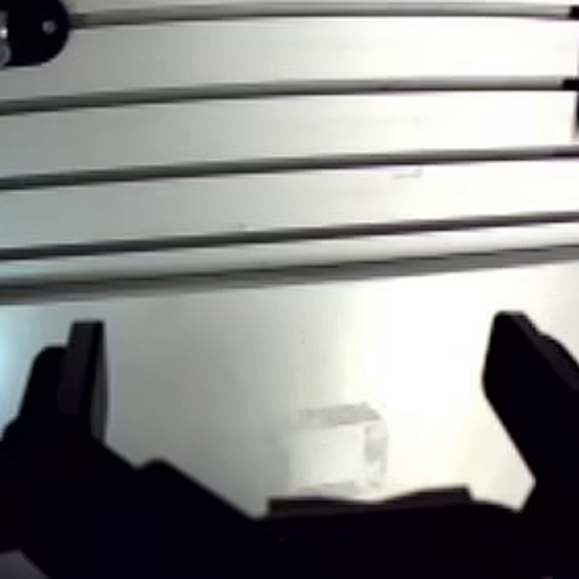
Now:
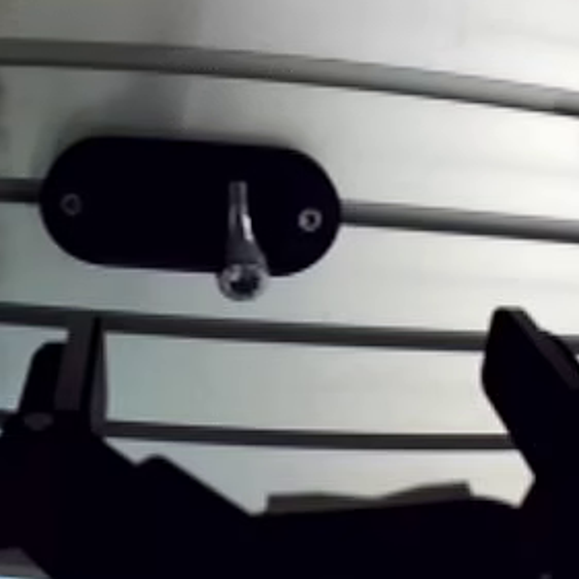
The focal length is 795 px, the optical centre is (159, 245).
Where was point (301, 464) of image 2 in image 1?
[93, 196]
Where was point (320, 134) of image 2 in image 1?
out of view
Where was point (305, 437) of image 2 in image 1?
[93, 177]
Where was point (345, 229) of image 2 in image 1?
[80, 31]
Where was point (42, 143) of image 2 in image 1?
out of view
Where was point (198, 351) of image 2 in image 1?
[8, 124]
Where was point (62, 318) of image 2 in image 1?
out of view
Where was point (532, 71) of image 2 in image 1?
out of view
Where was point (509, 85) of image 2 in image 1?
out of view
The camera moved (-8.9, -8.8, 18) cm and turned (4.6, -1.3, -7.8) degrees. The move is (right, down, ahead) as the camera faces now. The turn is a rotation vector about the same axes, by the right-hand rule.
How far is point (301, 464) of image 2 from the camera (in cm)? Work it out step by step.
In image 1: (93, 196)
Lens distortion: too large to triangulate
Depth by eye ≈ 32.3 cm
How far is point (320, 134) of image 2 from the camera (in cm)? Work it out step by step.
In image 1: out of view, so can't triangulate
Depth by eye ≈ 27.1 cm
